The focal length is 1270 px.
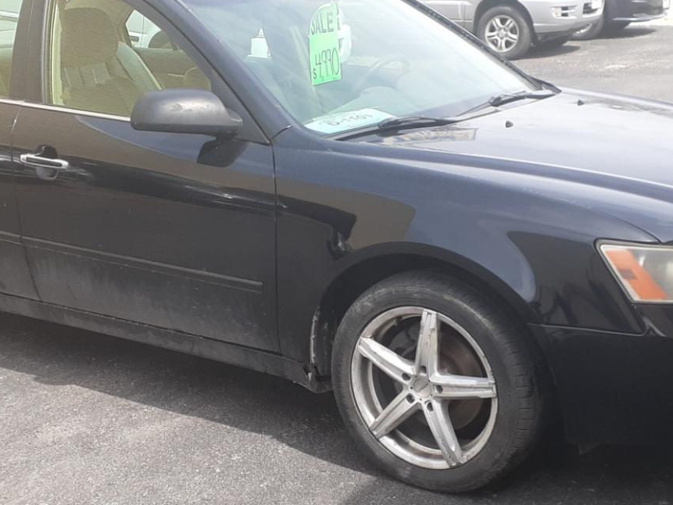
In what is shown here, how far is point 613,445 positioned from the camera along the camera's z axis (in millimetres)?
4003

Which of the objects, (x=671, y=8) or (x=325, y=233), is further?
(x=671, y=8)

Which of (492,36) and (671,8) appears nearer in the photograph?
(492,36)

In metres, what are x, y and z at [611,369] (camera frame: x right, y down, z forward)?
(0.76, 0.32, 3.47)

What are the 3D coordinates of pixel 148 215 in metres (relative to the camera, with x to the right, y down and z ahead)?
(-0.64, -0.13, 4.31)

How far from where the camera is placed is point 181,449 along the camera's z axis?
166 inches

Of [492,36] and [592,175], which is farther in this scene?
[492,36]

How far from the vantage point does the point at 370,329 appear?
3857mm

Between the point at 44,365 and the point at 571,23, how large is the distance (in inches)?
442

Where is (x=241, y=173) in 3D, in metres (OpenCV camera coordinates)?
(-0.31, -0.25, 4.08)

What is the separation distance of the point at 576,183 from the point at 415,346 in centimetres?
69

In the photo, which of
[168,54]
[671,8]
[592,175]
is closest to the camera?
[592,175]

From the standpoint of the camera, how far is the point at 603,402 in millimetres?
3516

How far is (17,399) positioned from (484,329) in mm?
2003

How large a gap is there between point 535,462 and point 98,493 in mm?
1376

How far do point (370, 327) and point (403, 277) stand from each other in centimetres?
19

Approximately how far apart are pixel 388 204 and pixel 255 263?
0.55 meters

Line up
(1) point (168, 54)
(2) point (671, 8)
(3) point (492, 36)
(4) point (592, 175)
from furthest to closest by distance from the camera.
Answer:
(2) point (671, 8) → (3) point (492, 36) → (1) point (168, 54) → (4) point (592, 175)

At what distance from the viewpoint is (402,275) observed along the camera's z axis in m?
3.81

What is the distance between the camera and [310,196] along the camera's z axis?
155 inches

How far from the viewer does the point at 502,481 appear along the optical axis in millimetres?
3789

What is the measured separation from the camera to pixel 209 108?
4.02 metres

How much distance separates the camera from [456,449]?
3.77m
